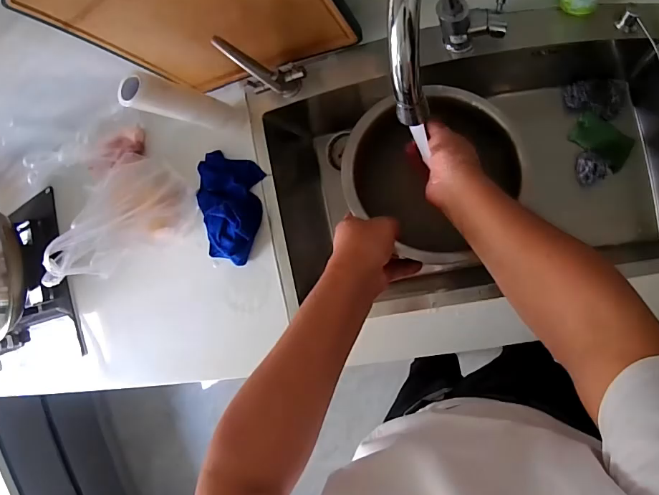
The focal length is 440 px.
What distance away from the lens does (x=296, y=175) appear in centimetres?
96.0

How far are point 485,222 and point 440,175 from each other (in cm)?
8.9

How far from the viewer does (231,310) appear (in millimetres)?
771

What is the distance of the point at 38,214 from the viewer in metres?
0.96

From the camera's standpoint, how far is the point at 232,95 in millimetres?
745

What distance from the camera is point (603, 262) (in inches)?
13.15

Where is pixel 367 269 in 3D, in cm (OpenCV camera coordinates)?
(3.9, 2.3, 45.1)

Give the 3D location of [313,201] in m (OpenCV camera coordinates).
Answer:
(-0.035, -0.098, 0.932)

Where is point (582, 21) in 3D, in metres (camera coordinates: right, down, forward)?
(0.397, -0.393, 0.571)

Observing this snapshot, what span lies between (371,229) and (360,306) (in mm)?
92

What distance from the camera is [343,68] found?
2.395 ft

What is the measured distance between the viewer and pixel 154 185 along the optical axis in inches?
27.54

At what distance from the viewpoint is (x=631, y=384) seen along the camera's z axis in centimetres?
23.3

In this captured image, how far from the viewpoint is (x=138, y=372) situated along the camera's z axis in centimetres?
87.2
